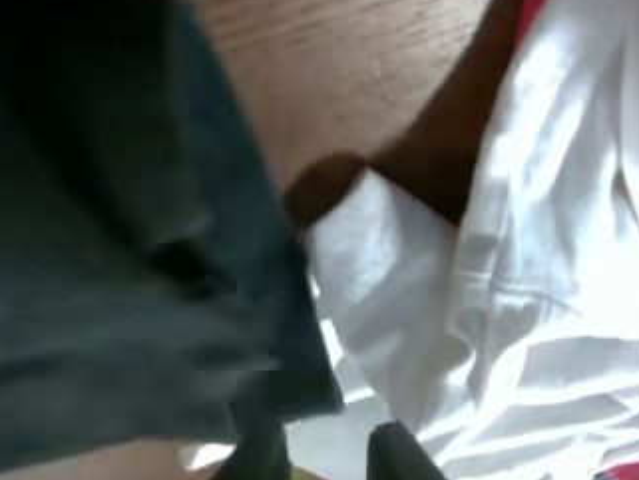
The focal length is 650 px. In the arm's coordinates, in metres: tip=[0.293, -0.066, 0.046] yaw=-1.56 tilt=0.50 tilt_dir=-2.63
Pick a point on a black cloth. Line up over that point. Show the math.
Black cloth: at (2, 295)
Going straight down, the gripper lands at: (264, 212)
Offset right in the image ≈ -0.048 m
Offset up in the image ≈ 0.001 m
Image right, in the arm's axes = (cos(yaw), sin(yaw)) = (cos(-1.56), sin(-1.56)) = (0.011, -1.000)
Image up, in the arm's axes = (-sin(yaw), cos(yaw)) = (1.000, 0.011)
Move = offset right * image right + offset up * image up = -0.048 * (0.011, -1.000) + 0.001 * (1.000, 0.011) = (0.000, 0.048) m
New position = tip + move = (0.293, -0.066) + (0.000, 0.048) = (0.293, -0.018) m
Length of the move = sqrt(0.000^2 + 0.048^2) = 0.048 m
Lined up already (within 0.02 m)? 0.048 >= 0.02, so no
